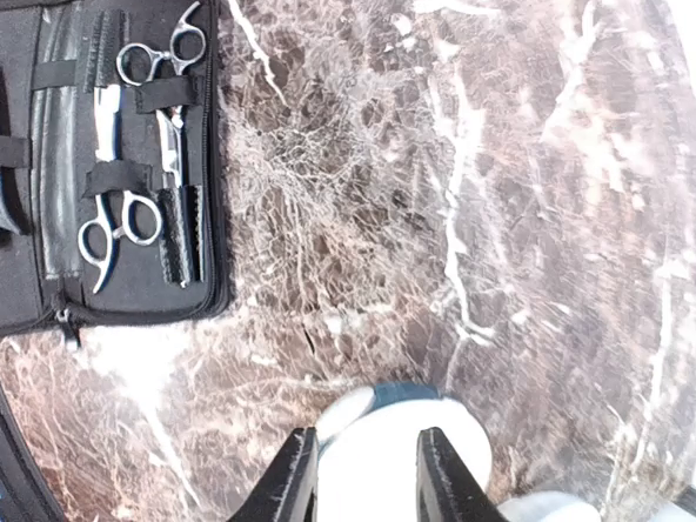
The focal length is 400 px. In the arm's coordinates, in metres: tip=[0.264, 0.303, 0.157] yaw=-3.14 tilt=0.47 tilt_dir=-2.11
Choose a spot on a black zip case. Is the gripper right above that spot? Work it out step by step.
Black zip case: pixel (64, 40)
Where the gripper would land: (304, 315)
Gap right in the image ≈ -0.162 m
Gap up in the image ≈ 0.175 m
Image right, in the arm's axes = (cos(yaw), sin(yaw)) = (cos(-3.14), sin(-3.14)) = (-1.000, -0.002)
Image up, in the arm's axes = (-sin(yaw), cos(yaw)) = (0.002, -1.000)
Move = gap right × image right + gap up × image up = -0.162 × (-1.000, -0.002) + 0.175 × (0.002, -1.000) = (0.162, -0.175) m
New position = tip + move = (0.264, 0.303) + (0.162, -0.175) = (0.426, 0.128) m
Length of the move = √(0.162² + (-0.175)²) = 0.238 m
Lined up (within 0.02 m)? 0.238 ≥ 0.02, so no
